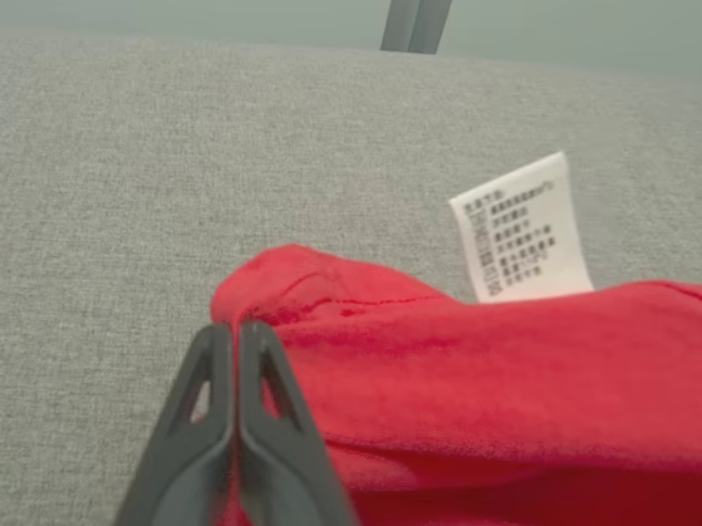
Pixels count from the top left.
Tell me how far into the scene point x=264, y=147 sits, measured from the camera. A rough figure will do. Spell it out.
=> eleven inches
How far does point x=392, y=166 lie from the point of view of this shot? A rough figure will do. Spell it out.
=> eleven inches
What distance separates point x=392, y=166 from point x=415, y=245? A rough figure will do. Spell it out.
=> two inches
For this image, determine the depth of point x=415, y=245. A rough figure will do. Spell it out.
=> nine inches
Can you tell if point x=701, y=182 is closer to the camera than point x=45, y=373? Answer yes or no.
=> no
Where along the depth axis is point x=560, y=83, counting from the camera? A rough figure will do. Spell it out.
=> fifteen inches
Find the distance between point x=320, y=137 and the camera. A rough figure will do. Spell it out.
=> eleven inches
